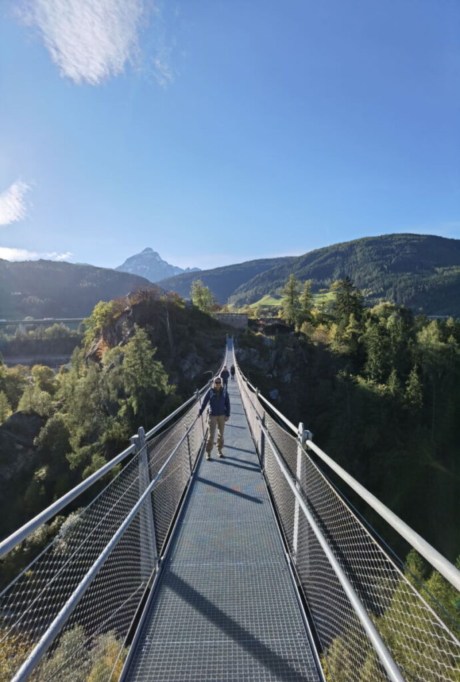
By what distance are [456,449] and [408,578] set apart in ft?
132

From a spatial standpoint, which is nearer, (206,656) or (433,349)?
(206,656)

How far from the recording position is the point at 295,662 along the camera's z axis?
8.09ft

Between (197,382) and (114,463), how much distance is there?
30.9 metres

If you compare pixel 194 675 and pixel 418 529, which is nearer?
pixel 194 675

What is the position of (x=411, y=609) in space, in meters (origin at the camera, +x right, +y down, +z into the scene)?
(1.56, 2.31, 2.81)

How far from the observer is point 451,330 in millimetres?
37969

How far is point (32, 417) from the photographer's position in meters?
33.5

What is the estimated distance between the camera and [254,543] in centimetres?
389

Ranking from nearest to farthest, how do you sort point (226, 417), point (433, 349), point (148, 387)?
1. point (226, 417)
2. point (148, 387)
3. point (433, 349)

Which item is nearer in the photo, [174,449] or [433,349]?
[174,449]

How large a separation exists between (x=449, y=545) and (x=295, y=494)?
34.1 meters

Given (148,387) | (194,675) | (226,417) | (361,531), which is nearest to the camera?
(194,675)

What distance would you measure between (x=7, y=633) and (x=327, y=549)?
1.78m

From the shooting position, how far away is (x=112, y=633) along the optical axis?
305 cm

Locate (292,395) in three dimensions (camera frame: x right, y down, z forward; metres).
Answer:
(7.32, 6.42, 38.03)

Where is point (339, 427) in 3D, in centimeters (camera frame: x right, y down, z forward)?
(1156, 914, 3422)

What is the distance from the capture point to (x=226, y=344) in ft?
123

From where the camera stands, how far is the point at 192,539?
396 cm

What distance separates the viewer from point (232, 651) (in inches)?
100

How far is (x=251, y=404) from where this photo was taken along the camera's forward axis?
26.1 feet

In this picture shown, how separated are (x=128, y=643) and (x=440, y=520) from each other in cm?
3637

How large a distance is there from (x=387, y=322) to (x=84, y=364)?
3786 cm
